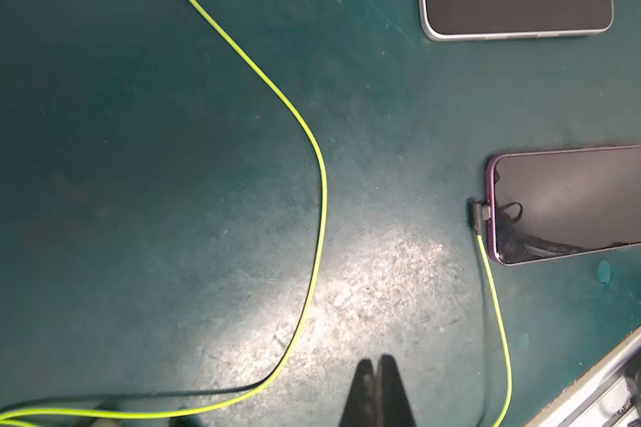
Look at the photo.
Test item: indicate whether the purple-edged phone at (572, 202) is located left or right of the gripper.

Right.

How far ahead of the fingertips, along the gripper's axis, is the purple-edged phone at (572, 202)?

164 mm.

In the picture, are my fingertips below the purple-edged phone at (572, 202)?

Yes.

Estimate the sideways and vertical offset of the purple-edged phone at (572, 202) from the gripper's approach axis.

Right by 146 mm, down by 44 mm.

